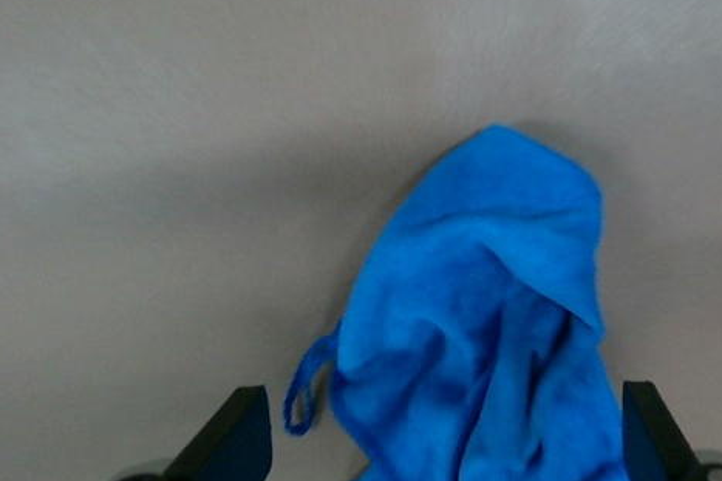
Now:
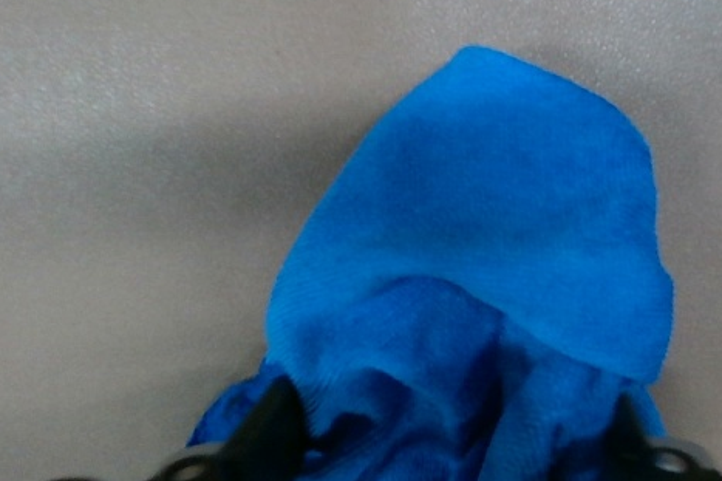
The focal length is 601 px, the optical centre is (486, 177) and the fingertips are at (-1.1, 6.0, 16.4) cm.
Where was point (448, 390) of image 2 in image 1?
[469, 335]
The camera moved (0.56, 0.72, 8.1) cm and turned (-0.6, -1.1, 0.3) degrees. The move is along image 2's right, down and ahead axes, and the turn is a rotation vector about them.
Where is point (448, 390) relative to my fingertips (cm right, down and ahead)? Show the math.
Match in image 1: (469, 335)
Lens distortion: small
Without the rotation = (469, 335) rotated by (0.6, 1.1, -0.3) degrees = (481, 328)
Disparity in y = 328 − 390 = -62 px
Pixels from centre = 328 − 177 = 151 px
Depth = (focal length × move down − pixels from centre × move ahead) / disparity = (601 × 0.72 − 151 × 8.1) / (-62) = (432.72 − 1223.1) / (-62) = -790.38 / (-62) = 12.7 cm
Right of the camera = (x − centre x) × depth / focal length = (448 − 486) × 12.7 / 601 = -0.8 cm
Down from the camera = (y − centre y) × depth / focal length = (390 − 177) × 12.7 / 601 = 4.5 cm
Offset = (right, down, depth) − fingertips = (-0.8, 4.5, 12.7) − (-1.1, 6.0, 16.4) = (0.3, -1.5, -3.7) cm
Between the fingers? no
